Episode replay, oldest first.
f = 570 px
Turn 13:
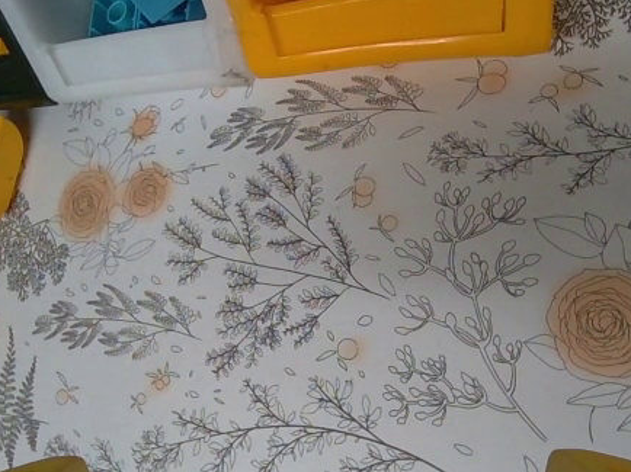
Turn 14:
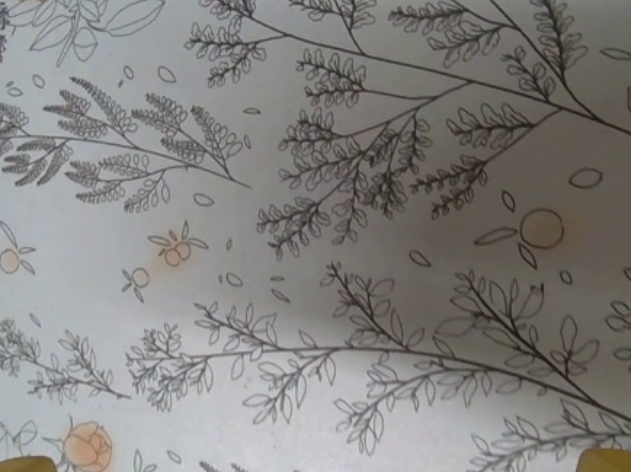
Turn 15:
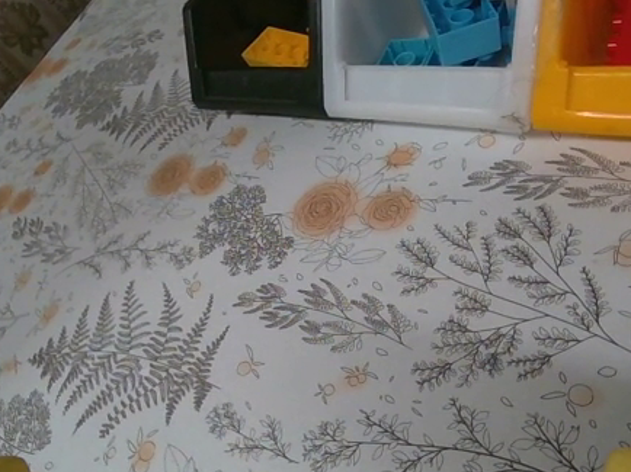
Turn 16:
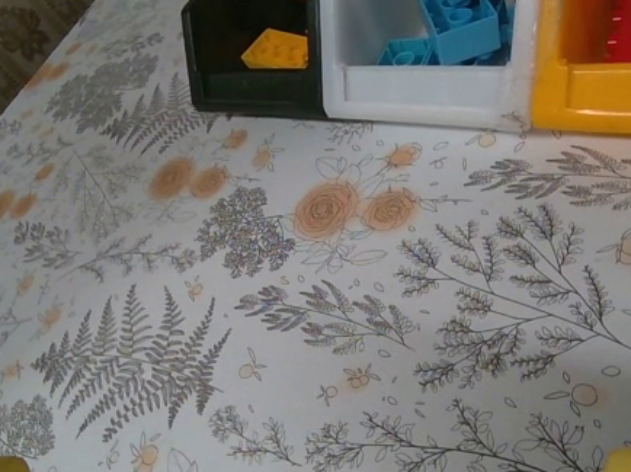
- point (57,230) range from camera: 46 centimetres
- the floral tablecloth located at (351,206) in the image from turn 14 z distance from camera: 14 centimetres
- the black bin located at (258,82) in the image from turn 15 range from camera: 37 centimetres
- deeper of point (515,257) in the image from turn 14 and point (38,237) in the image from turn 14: point (38,237) in the image from turn 14
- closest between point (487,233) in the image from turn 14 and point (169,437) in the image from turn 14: point (487,233) in the image from turn 14
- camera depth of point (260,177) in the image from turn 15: 38 centimetres
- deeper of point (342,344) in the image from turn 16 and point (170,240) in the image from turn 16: point (170,240) in the image from turn 16
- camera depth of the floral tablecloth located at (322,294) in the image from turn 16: 30 centimetres
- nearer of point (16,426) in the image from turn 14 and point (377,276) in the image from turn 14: point (377,276) in the image from turn 14
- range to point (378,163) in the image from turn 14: 14 centimetres
